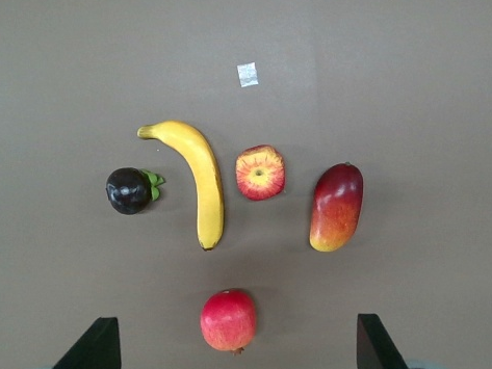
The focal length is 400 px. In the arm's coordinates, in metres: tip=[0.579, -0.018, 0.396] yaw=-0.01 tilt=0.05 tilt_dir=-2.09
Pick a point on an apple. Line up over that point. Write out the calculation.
Apple: at (259, 163)
Spot straight below the gripper: (265, 186)
Error right in the picture ≈ -0.007 m
Error up in the picture ≈ 0.029 m
Picture right, in the arm's axes = (cos(yaw), sin(yaw)) = (cos(-0.01), sin(-0.01)) = (1.000, -0.010)
Picture up, in the arm's axes = (-sin(yaw), cos(yaw)) = (0.010, 1.000)
Move = error right × picture right + error up × picture up = -0.007 × (1.000, -0.010) + 0.029 × (0.010, 1.000) = (-0.007, 0.029) m
Goal = tip + move = (0.579, -0.018) + (-0.007, 0.029) = (0.572, 0.011) m
Distance to move = √((-0.007)² + 0.029²) = 0.030 m
Lined up before moving (within 0.02 m)? 0.030 ≥ 0.02, so no
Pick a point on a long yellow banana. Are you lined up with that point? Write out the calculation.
Long yellow banana: at (176, 134)
Spot straight below the gripper: (265, 186)
Error right in the picture ≈ -0.116 m
Error up in the picture ≈ 0.066 m
Picture right, in the arm's axes = (cos(yaw), sin(yaw)) = (cos(-0.01), sin(-0.01)) = (1.000, -0.010)
Picture up, in the arm's axes = (-sin(yaw), cos(yaw)) = (0.010, 1.000)
Move = error right × picture right + error up × picture up = -0.116 × (1.000, -0.010) + 0.066 × (0.010, 1.000) = (-0.115, 0.067) m
Goal = tip + move = (0.579, -0.018) + (-0.115, 0.067) = (0.464, 0.049) m
Distance to move = √((-0.115)² + 0.067²) = 0.133 m
Lined up (within 0.02 m)? 0.133 ≥ 0.02, so no
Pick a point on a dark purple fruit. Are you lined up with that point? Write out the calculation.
Dark purple fruit: at (132, 188)
Spot straight below the gripper: (265, 186)
Error right in the picture ≈ -0.171 m
Error up in the picture ≈ -0.001 m
Picture right, in the arm's axes = (cos(yaw), sin(yaw)) = (cos(-0.01), sin(-0.01)) = (1.000, -0.010)
Picture up, in the arm's axes = (-sin(yaw), cos(yaw)) = (0.010, 1.000)
Move = error right × picture right + error up × picture up = -0.171 × (1.000, -0.010) + (-0.001) × (0.010, 1.000) = (-0.171, 0.001) m
Goal = tip + move = (0.579, -0.018) + (-0.171, 0.001) = (0.408, -0.017) m
Distance to move = √((-0.171)² + 0.001²) = 0.171 m
Lined up (within 0.02 m)? 0.171 ≥ 0.02, so no
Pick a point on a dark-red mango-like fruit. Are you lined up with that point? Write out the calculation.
Dark-red mango-like fruit: at (338, 191)
Spot straight below the gripper: (265, 186)
Error right in the picture ≈ 0.092 m
Error up in the picture ≈ -0.010 m
Picture right, in the arm's axes = (cos(yaw), sin(yaw)) = (cos(-0.01), sin(-0.01)) = (1.000, -0.010)
Picture up, in the arm's axes = (-sin(yaw), cos(yaw)) = (0.010, 1.000)
Move = error right × picture right + error up × picture up = 0.092 × (1.000, -0.010) + (-0.010) × (0.010, 1.000) = (0.092, -0.011) m
Goal = tip + move = (0.579, -0.018) + (0.092, -0.011) = (0.671, -0.029) m
Distance to move = √(0.092² + (-0.011)²) = 0.093 m
Lined up (within 0.02 m)? 0.093 ≥ 0.02, so no
